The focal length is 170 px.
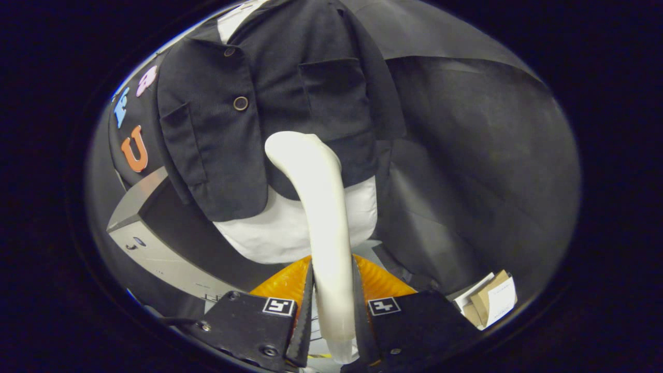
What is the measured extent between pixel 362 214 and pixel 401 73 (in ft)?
1.695

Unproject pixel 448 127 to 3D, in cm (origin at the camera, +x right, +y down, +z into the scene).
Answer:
(32.4, -20.2, 36.6)

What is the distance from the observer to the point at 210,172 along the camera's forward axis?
20.5cm

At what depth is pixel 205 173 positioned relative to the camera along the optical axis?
0.661ft

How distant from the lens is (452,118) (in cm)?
33.4

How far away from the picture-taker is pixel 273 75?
0.557ft

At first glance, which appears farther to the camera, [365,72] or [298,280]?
[365,72]

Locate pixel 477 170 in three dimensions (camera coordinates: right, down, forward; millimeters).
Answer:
(405, -60, 342)

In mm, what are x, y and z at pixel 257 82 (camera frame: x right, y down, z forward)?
(-113, -175, 168)

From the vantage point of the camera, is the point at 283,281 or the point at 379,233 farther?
the point at 379,233

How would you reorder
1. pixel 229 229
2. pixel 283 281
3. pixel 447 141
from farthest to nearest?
1. pixel 447 141
2. pixel 229 229
3. pixel 283 281

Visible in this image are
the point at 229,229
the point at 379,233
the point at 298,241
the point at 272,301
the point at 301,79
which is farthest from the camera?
the point at 379,233

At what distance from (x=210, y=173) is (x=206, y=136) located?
0.067 meters

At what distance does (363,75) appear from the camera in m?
0.211

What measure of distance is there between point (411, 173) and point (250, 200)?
649 mm

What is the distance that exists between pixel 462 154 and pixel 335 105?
40.3 centimetres

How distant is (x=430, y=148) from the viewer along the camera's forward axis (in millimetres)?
499

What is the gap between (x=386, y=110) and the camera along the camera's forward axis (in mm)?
261

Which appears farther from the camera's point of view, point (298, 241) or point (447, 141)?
point (447, 141)

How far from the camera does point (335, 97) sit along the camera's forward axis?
0.212 meters

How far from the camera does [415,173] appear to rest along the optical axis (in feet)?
2.151

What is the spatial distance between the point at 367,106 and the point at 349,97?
0.119 feet

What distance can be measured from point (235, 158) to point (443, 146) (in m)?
0.550
